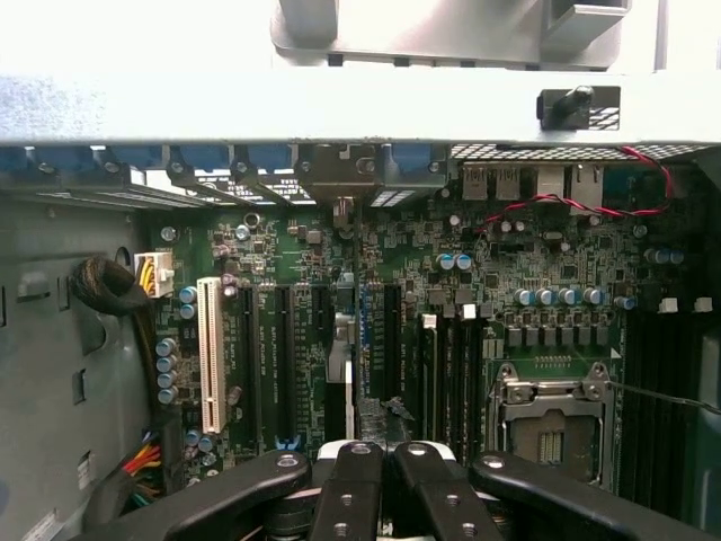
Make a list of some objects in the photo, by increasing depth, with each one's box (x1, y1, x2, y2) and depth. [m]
1. black cable bundle: [71, 256, 150, 316]; 0.191 m
2. white power connector: [134, 251, 175, 299]; 0.232 m
3. white PCI slot: [197, 277, 226, 434]; 0.239 m
4. black expansion slot: [238, 286, 264, 446]; 0.244 m
5. blue silver capacitor: [179, 304, 196, 320]; 0.245 m
6. blue silver capacitor: [178, 286, 197, 304]; 0.245 m
7. blue silver capacitor: [436, 254, 455, 270]; 0.245 m
8. black memory slot: [311, 285, 333, 347]; 0.246 m
9. blue silver capacitor: [455, 254, 472, 270]; 0.246 m
10. blue silver capacitor: [155, 355, 177, 373]; 0.247 m
11. blue silver capacitor: [155, 338, 177, 357]; 0.247 m
12. blue silver capacitor: [157, 371, 177, 389]; 0.247 m
13. blue silver capacitor: [158, 387, 178, 405]; 0.248 m
14. black memory slot: [384, 284, 402, 400]; 0.248 m
15. black memory slot: [466, 320, 486, 461]; 0.251 m
16. blue silver capacitor: [185, 429, 202, 446]; 0.251 m
17. green motherboard: [146, 171, 705, 490]; 0.251 m
18. blue silver capacitor: [198, 435, 214, 453]; 0.251 m
19. black memory slot: [275, 286, 296, 441]; 0.253 m
20. blue silver capacitor: [614, 296, 637, 310]; 0.254 m

